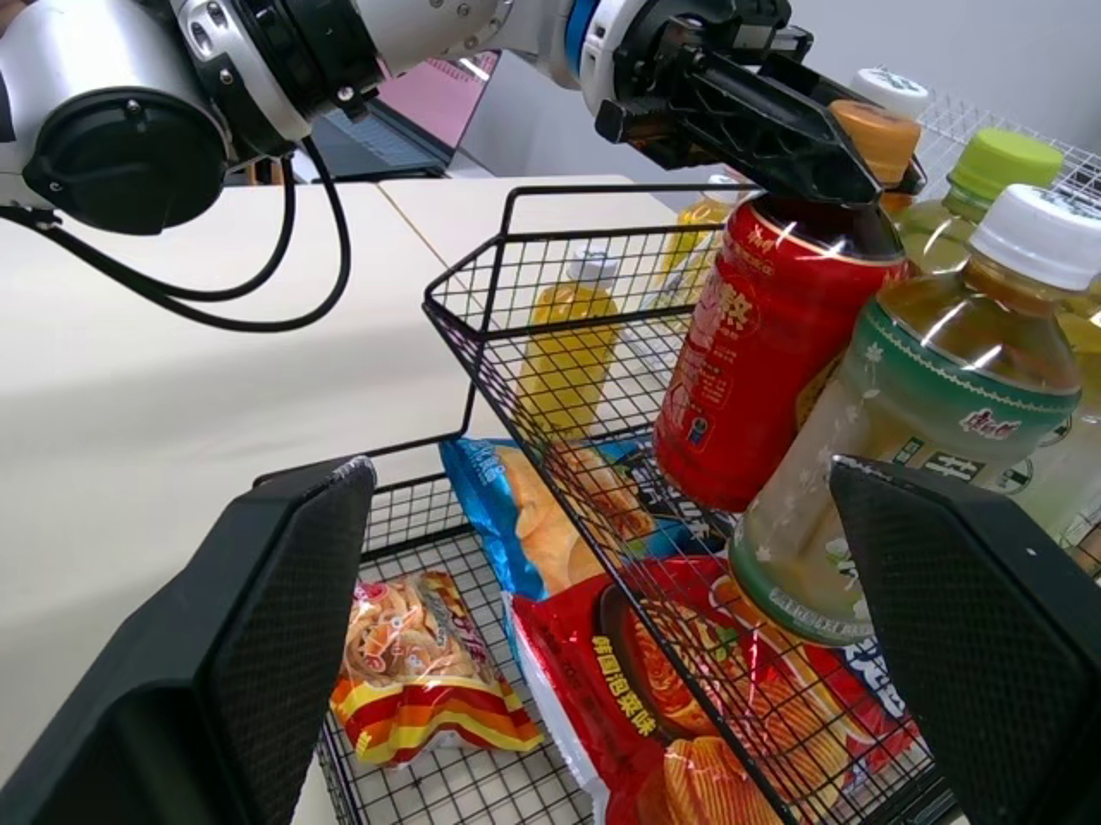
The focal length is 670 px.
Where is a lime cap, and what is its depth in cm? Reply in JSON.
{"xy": [1000, 158], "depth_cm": 20.4}
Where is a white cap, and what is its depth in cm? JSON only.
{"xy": [1041, 232], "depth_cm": 15.1}
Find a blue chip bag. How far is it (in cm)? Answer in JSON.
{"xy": [534, 542], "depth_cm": 34.1}
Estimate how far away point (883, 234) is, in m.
0.204
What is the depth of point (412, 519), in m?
0.417
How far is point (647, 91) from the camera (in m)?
0.227
